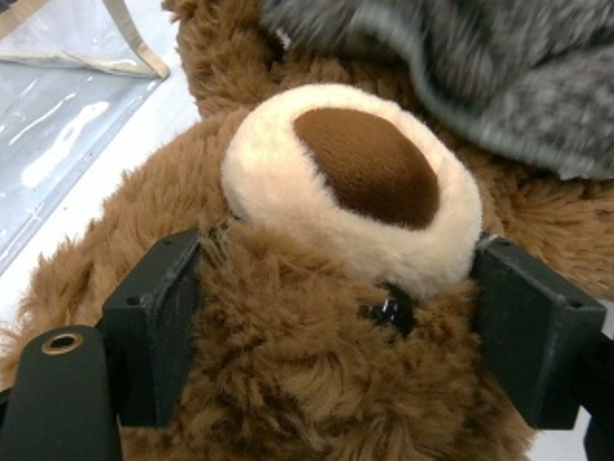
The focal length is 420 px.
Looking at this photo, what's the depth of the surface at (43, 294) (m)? Approximately 0.094 meters.
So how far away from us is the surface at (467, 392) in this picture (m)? The camera is 0.085 meters from the surface at (467, 392).
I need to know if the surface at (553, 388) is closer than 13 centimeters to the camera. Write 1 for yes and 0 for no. 1
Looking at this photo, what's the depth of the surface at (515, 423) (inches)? Around 3.4 inches.
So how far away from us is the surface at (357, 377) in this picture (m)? I'd say 0.080 meters.
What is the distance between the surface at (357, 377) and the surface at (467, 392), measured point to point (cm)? The distance is about 2.4 centimeters.
